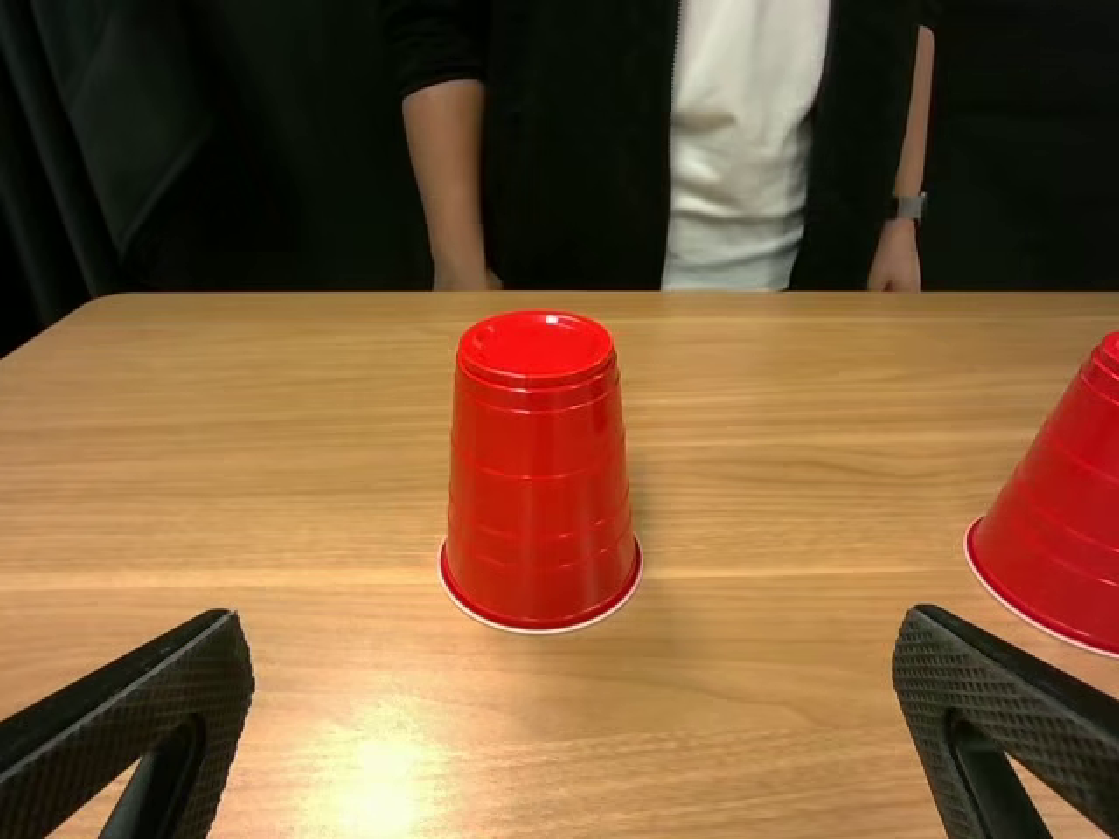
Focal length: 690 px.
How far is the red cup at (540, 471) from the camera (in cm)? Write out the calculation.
Actual size ~ 13.5 cm
Opposite edges: (540, 312), (540, 631)
Apparent size = 631 - 312 = 319 px
Distance = focal length * actual size / apparent size = 690 * 13.5 / 319 = 29.2 cm
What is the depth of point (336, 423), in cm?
42.4
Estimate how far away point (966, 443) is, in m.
0.414
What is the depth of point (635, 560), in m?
0.319
